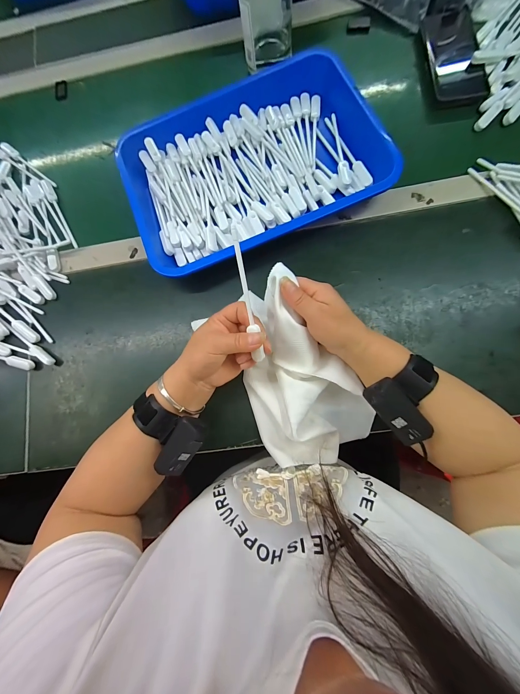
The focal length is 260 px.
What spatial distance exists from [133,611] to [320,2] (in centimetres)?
85.6

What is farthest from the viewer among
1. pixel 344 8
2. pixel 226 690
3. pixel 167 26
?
pixel 167 26

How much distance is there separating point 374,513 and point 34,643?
275mm

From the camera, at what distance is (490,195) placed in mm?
364

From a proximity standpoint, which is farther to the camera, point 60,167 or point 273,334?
point 60,167

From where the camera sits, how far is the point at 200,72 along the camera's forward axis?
1.636 feet

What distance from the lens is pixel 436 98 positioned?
40.3 centimetres

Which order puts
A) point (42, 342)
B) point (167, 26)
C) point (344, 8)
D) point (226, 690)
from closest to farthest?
point (226, 690), point (42, 342), point (344, 8), point (167, 26)

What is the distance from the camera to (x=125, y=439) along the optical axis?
0.29m

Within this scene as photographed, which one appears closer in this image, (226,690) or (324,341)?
(226,690)

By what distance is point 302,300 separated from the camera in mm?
279

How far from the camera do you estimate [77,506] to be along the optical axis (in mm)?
278

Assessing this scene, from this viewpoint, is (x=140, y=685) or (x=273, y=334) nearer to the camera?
(x=140, y=685)

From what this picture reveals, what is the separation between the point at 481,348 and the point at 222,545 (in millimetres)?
381

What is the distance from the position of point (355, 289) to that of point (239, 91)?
362 mm

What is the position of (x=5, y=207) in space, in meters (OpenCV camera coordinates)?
(-0.426, -0.232, 0.428)

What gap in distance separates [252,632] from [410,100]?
0.69m

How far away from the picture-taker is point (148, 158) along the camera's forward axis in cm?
40.2

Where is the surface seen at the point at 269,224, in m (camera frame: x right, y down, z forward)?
(0.013, -0.177, 0.370)

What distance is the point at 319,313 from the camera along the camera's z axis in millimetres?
276

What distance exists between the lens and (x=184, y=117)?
1.322 ft

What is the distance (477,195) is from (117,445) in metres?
0.58

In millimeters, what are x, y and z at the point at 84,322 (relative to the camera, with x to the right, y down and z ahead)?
(-269, -37, 394)
